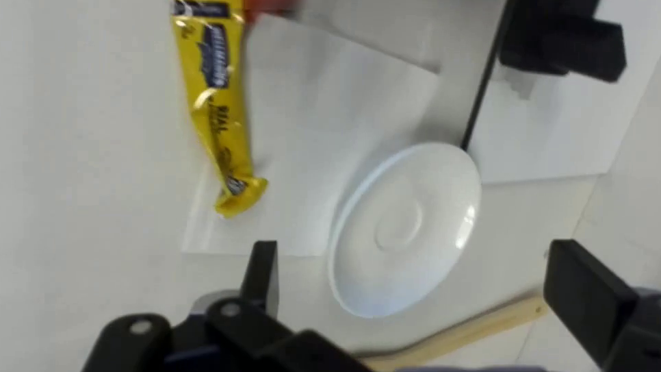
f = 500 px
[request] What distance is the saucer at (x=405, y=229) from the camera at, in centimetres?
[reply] I'd say 33.2 cm.
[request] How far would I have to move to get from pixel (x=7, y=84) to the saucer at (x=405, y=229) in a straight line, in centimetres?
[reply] Roughly 23.5 cm in a straight line.
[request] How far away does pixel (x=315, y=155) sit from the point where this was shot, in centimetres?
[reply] Estimated at 26.2 cm.
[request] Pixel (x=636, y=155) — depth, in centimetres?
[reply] 42.9 cm from the camera.
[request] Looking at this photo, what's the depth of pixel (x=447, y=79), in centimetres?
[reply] Depth: 29.4 cm.
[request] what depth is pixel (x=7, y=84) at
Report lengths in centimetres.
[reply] The camera is 17.4 cm from pixel (x=7, y=84).
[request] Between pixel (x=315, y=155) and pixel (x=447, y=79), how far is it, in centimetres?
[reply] About 9.4 cm, straight-line.
